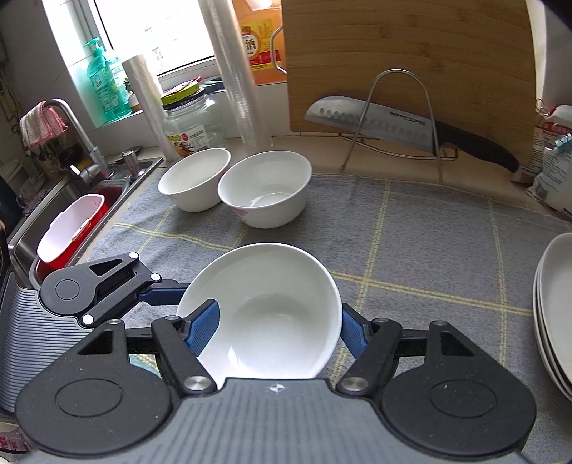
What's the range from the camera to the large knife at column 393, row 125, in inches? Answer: ~11.1 in
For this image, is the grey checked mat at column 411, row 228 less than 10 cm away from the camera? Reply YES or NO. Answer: NO
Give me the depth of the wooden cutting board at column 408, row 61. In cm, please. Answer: ~23.8 cm
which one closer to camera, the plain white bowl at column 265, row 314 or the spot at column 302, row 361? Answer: the spot at column 302, row 361
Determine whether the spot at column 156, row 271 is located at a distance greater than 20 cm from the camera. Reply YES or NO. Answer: YES
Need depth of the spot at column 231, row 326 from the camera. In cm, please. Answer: ~15.8 cm
